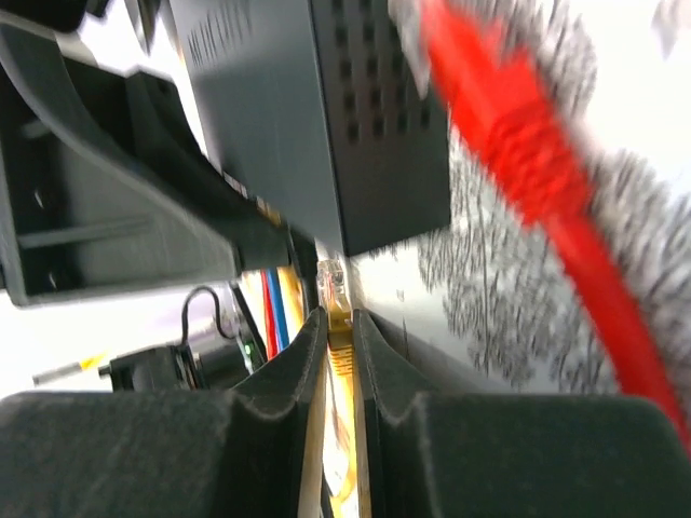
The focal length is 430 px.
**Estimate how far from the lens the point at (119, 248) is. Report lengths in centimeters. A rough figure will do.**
15cm

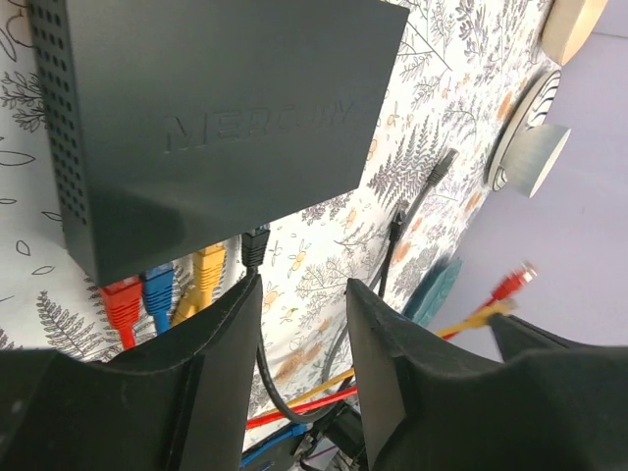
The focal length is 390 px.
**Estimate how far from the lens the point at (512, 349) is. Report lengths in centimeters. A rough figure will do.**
32cm

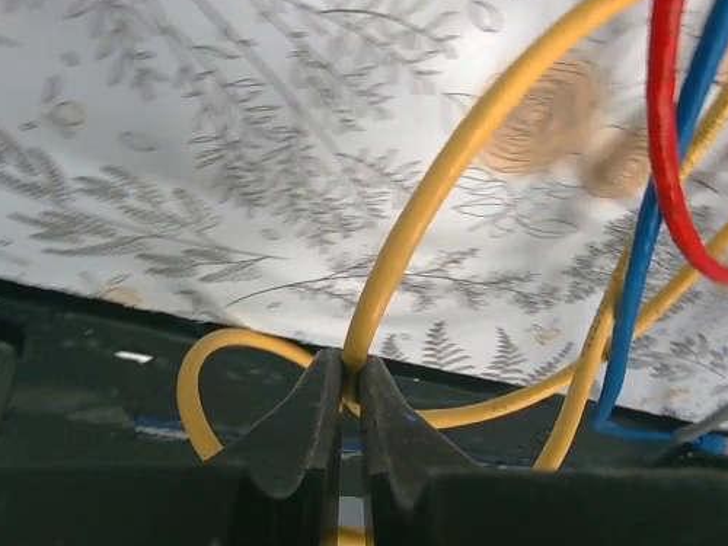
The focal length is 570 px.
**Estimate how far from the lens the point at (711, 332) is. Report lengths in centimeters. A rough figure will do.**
28cm

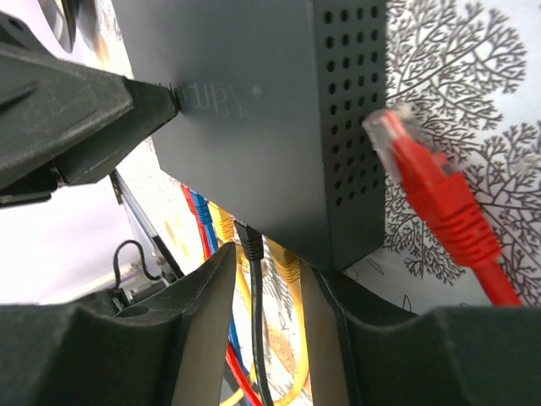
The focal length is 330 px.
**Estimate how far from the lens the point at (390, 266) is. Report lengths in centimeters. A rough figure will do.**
11cm

